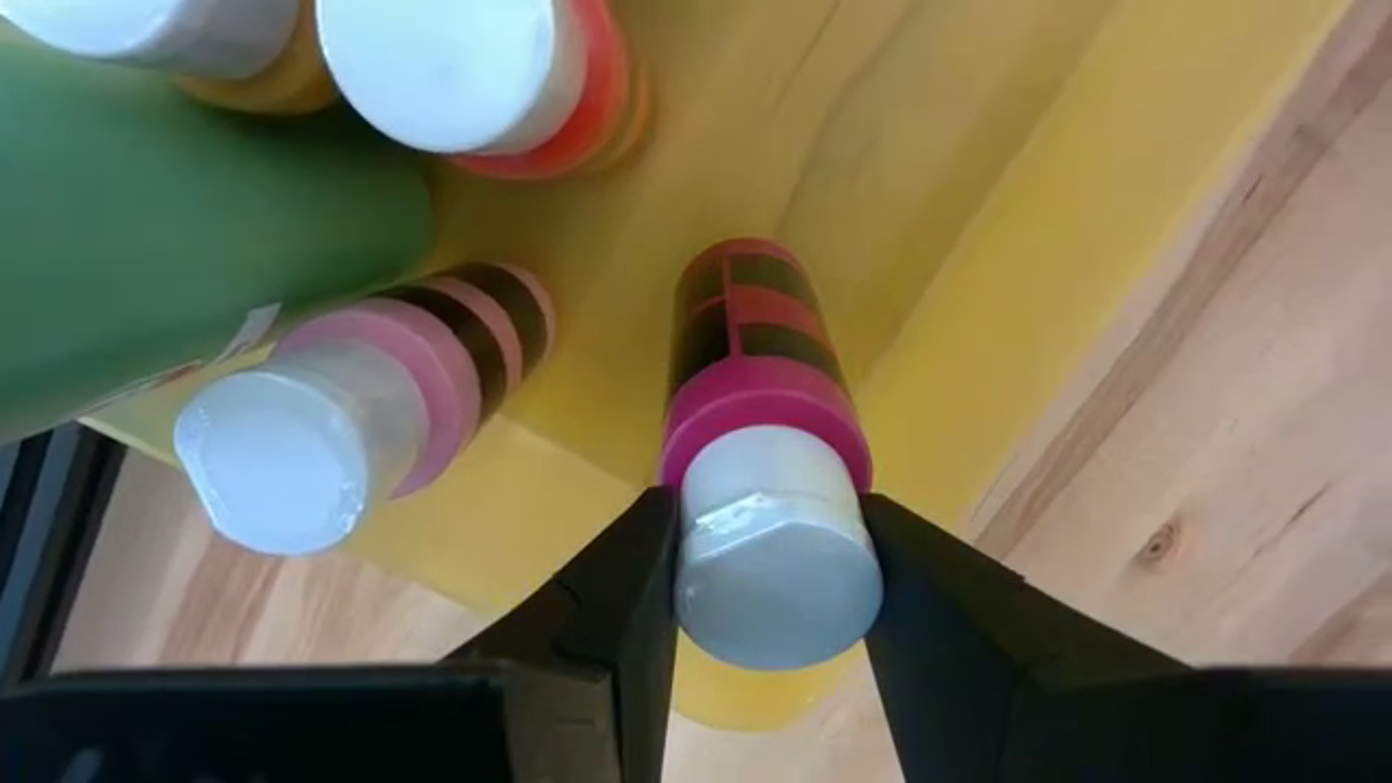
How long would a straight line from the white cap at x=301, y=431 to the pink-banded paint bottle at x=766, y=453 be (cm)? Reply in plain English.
They're about 6.2 centimetres apart.

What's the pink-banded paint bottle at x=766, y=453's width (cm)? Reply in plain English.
3.0 centimetres, roughly.

